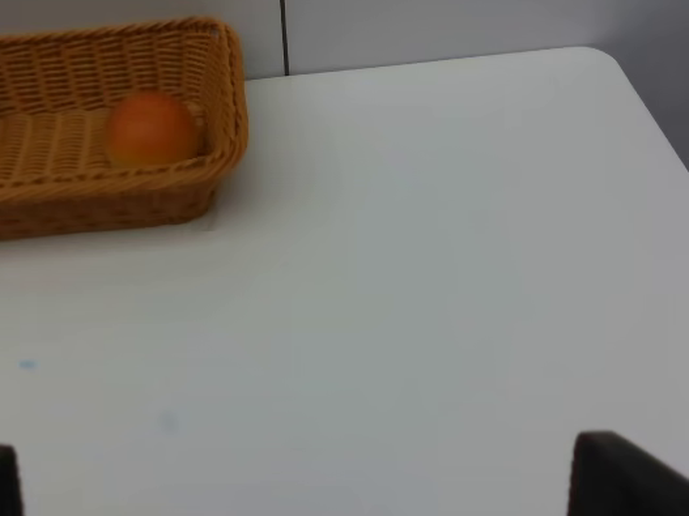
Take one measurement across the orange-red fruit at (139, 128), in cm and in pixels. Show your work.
Physical size ≈ 6.1 cm
Edge pixels: (106, 132), (193, 123)
Apparent size = sqrt((193 - 106)^2 + (132 - 123)^2) = 87 px
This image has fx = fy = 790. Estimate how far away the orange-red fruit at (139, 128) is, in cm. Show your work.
Distance from the camera = focal length * physical size / apparent size = 790 * 6.1 / 87 = 55.4 cm
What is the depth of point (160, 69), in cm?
63.4
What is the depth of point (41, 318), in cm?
50.4
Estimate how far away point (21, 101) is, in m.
0.64
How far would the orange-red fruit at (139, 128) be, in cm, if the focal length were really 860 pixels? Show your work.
Distance from the camera = focal length * physical size / apparent size = 860 * 6.1 / 87 = 60.3 cm
